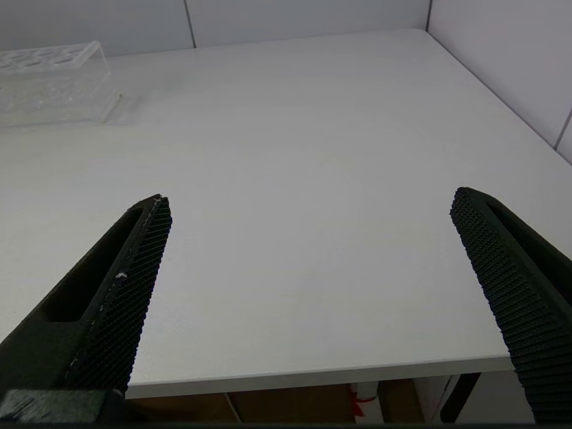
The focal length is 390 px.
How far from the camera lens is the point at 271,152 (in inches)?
16.96

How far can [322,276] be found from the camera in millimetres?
300

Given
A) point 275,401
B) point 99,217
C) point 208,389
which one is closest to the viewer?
point 208,389

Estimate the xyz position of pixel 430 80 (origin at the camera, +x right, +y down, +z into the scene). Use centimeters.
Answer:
(19.9, -18.5, 53.9)

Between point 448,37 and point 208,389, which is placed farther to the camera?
point 448,37

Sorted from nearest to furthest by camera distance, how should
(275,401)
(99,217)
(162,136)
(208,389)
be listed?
1. (208,389)
2. (99,217)
3. (162,136)
4. (275,401)

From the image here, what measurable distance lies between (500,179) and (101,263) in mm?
374

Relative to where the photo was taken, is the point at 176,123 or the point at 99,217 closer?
the point at 99,217

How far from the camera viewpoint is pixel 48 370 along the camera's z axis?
0.214ft

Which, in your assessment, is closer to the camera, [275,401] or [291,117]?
[291,117]

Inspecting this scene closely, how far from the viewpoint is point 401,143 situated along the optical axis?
1.395 ft

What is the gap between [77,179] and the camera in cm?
41.5

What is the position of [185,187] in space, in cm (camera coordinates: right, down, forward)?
(-10.3, -2.8, 39.5)

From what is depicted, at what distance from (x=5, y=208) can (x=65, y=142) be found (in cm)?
12.5

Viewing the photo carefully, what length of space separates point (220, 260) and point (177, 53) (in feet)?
1.71

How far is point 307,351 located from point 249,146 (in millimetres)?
256

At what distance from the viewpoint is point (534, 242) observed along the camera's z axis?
0.09m

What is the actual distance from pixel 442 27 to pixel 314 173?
0.43m

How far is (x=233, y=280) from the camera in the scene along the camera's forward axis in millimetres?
305

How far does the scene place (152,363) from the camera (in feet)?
0.84

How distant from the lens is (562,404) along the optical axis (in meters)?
0.07

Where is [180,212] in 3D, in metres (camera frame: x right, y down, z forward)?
(-0.101, -0.002, 0.367)

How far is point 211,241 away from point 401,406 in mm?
787
